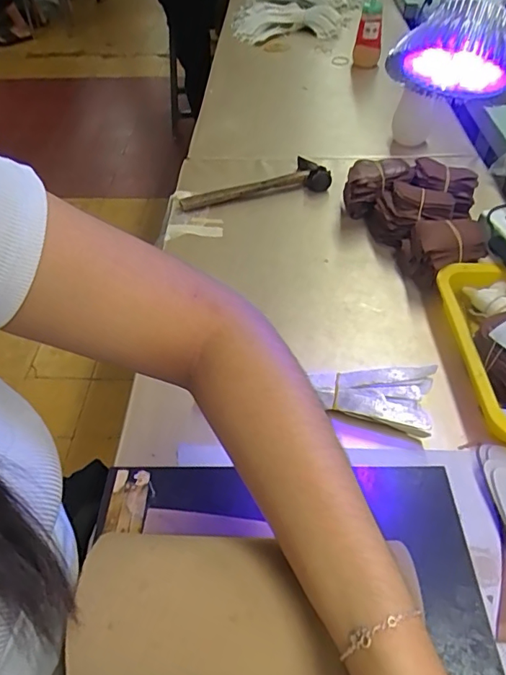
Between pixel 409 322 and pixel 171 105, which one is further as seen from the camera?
pixel 171 105

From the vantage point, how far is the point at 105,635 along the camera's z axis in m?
0.25

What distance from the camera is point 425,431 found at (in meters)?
0.48

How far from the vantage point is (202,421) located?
517 mm

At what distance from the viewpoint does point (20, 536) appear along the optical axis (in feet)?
0.76

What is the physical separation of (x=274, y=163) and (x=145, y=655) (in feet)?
2.57

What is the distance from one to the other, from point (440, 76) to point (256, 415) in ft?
0.86

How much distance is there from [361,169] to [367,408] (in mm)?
394

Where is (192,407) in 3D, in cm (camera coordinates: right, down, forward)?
(-6.5, 7.5, 52.8)

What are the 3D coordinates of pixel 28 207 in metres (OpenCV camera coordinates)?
(-0.110, -0.064, 0.243)

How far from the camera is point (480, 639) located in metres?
0.36

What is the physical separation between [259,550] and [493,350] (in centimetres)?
34.1

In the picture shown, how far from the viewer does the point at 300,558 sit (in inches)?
9.48

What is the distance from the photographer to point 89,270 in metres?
0.26

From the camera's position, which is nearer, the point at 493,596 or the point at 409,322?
the point at 493,596

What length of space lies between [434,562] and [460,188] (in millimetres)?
504

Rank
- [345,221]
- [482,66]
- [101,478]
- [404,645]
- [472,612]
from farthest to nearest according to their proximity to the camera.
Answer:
[345,221], [101,478], [472,612], [482,66], [404,645]

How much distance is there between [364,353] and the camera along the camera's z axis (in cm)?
57.2

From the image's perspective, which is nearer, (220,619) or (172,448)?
(220,619)

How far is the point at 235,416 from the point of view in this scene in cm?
28.0

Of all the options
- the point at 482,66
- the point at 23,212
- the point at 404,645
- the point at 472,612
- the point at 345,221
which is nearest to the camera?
the point at 404,645

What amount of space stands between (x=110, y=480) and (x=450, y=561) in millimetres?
294

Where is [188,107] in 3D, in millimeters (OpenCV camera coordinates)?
(-293, -1047, 2257)
